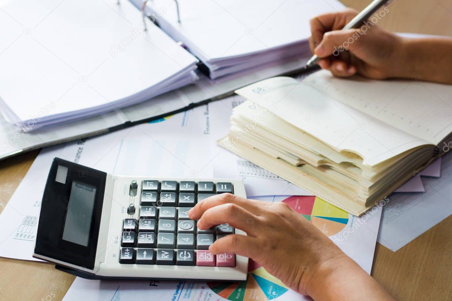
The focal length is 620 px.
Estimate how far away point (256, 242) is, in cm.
53.6
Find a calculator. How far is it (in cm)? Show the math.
Position in the image: (131, 226)
Edges: (40, 212), (246, 259)
Apparent span = √((246 - 40)² + (259 - 212)²) = 211 px
Physical span ≈ 18.8 cm
Distance = focal length × physical span / apparent span = 620 × 18.8 / 211 = 55.2 cm
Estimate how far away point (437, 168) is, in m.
0.649
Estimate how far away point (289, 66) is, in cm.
77.3
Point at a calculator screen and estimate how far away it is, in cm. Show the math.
Position in the image: (79, 213)
Edges: (75, 243), (83, 183)
Apparent span = √((83 - 75)² + (243 - 183)²) = 61 px
Physical span ≈ 5.4 cm
Distance = focal length × physical span / apparent span = 620 × 5.4 / 61 = 54.9 cm
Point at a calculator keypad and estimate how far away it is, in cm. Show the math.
Position in the image: (173, 226)
Edges: (122, 238), (233, 192)
Apparent span = √((233 - 122)² + (238 - 192)²) = 120 px
Physical span ≈ 10.8 cm
Distance = focal length × physical span / apparent span = 620 × 10.8 / 120 = 55.8 cm
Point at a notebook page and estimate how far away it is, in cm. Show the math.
Position in the image: (329, 119)
Edges: (242, 88), (427, 143)
Apparent span = √((427 - 242)² + (143 - 88)²) = 193 px
Physical span ≈ 20.0 cm
Distance = focal length × physical span / apparent span = 620 × 20.0 / 193 = 64.2 cm
